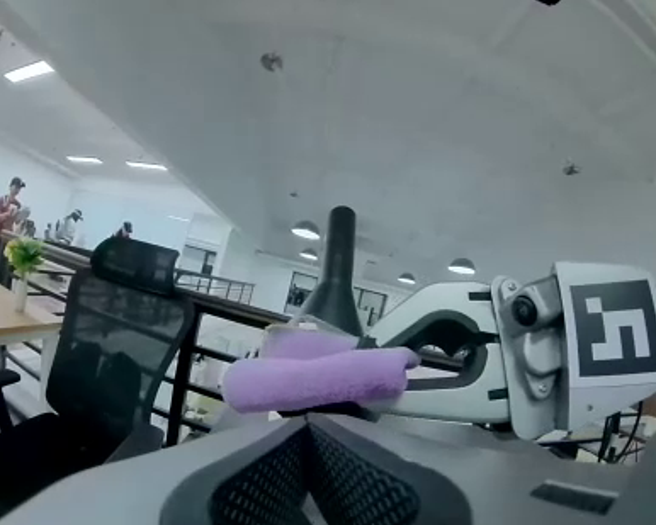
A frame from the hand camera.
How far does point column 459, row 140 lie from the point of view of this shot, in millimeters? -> 2902 mm
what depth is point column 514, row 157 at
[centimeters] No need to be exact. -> 287 cm
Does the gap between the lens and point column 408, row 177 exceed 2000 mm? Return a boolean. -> true
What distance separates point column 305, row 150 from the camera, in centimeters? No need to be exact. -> 362 cm
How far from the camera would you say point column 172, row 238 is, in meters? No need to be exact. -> 5.05 m
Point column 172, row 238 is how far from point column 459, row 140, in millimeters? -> 5551 mm
